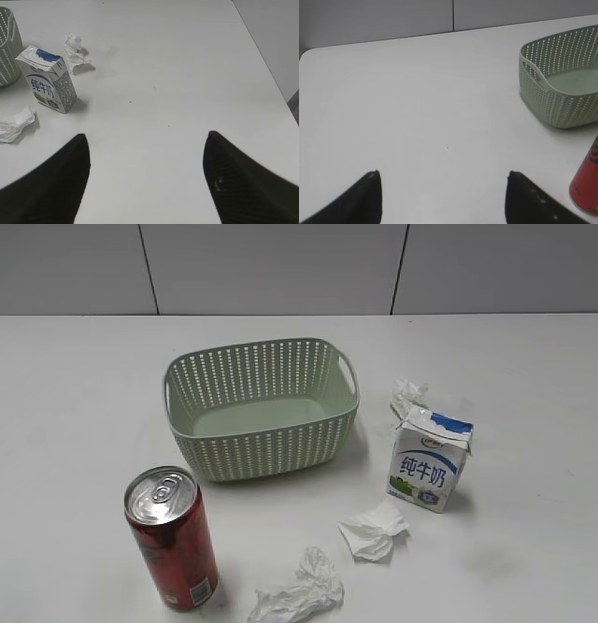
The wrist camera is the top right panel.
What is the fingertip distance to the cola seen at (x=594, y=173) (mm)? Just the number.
246
